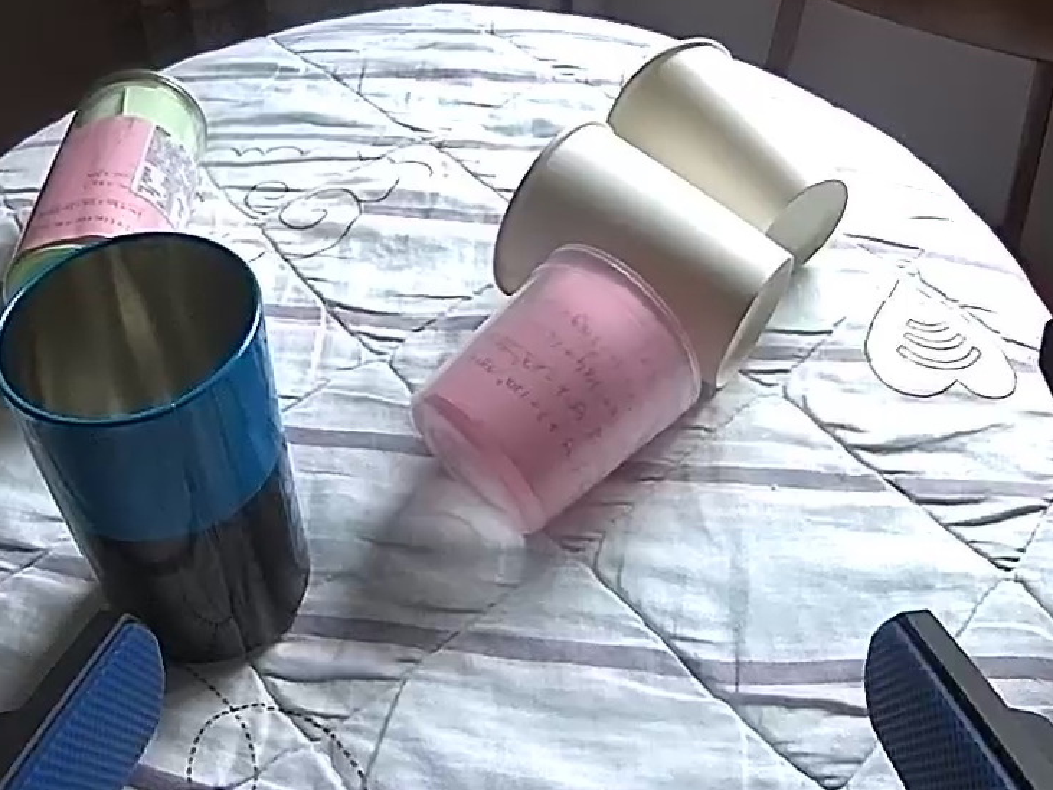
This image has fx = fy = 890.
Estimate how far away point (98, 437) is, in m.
0.168
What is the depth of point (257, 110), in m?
0.450
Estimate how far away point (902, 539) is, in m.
0.257
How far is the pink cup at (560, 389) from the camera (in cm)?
25.8
